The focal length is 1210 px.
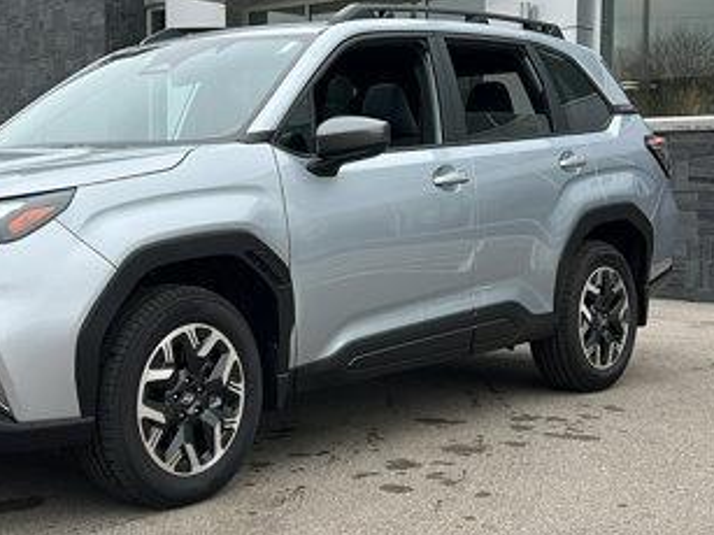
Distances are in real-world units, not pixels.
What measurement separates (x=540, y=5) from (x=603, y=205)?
24.2 ft

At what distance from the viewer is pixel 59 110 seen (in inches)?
212

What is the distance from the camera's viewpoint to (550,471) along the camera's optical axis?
194 inches

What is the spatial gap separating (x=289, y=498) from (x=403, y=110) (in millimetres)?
1853

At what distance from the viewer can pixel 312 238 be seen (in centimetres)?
463

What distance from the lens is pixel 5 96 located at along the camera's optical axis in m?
18.6

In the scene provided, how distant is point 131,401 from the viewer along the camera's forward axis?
13.0 feet

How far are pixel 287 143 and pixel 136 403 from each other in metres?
1.23

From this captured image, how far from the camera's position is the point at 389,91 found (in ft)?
17.6

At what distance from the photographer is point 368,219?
4.87 m

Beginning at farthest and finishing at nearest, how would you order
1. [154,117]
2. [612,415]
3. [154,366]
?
[612,415] > [154,117] > [154,366]

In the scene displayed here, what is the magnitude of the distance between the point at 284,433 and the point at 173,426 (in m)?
1.30

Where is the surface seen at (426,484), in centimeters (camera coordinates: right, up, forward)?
(26, -83, 470)

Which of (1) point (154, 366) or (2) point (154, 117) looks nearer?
(1) point (154, 366)

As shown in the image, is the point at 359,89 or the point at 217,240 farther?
the point at 359,89

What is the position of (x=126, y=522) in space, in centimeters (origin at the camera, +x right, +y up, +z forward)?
(-79, -88, 412)

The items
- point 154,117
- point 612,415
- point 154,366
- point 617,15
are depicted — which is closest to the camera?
point 154,366

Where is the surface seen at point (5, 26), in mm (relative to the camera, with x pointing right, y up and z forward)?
(-5499, 3787, 18543)

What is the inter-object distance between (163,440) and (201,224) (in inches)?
30.4

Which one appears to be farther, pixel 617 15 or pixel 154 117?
pixel 617 15

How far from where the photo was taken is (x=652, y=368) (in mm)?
7339

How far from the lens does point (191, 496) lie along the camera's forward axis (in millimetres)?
4256

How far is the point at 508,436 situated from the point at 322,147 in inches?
67.4
